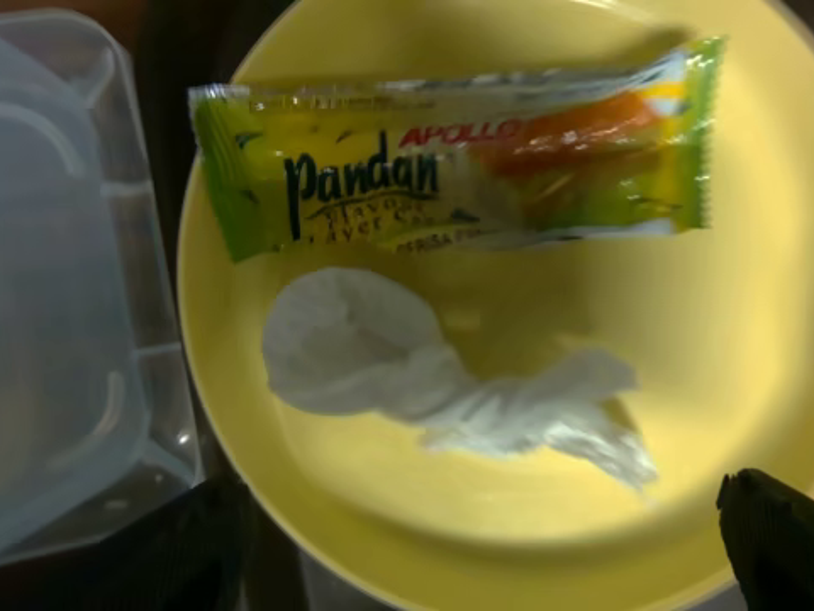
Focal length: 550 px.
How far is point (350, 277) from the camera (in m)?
0.14
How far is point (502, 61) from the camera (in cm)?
15.6
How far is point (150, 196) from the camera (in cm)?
15.6
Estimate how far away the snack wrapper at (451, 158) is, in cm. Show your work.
Actual size ≈ 13.9 cm
Edges: (208, 181), (707, 134)
Size in the image = sqrt((707 - 208)^2 + (181 - 134)^2) = 501 px
Distance from the camera = focal length * actual size / size in the image = 550 * 13.9 / 501 = 15.3 cm
